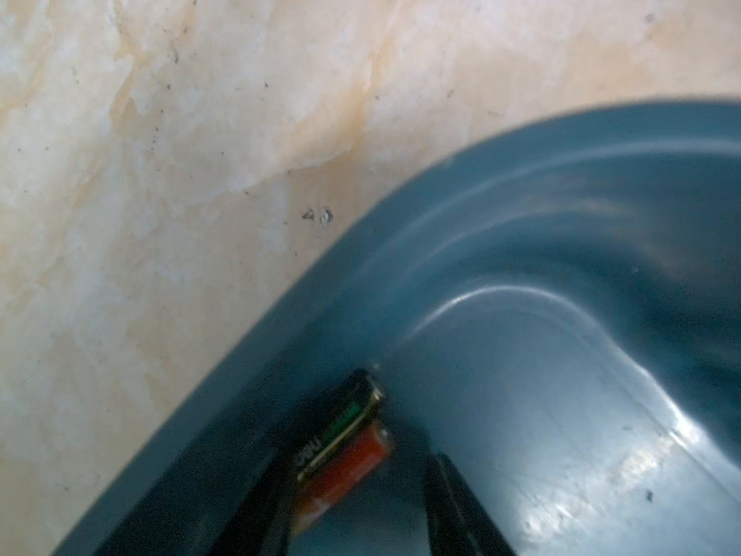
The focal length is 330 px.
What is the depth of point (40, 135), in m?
0.141
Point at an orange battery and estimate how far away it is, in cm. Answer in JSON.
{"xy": [368, 447], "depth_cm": 9.8}
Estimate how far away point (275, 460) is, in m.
0.090
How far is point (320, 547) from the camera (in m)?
0.108
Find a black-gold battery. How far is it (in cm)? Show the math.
Location: (365, 397)
Opposite edges: (301, 484), (374, 378)
Apparent size = sqrt((374 - 301)^2 + (484 - 378)^2) = 129 px
Physical size ≈ 3.9 cm
Distance from the camera = focal length * physical size / apparent size = 330 * 3.9 / 129 = 10.0 cm
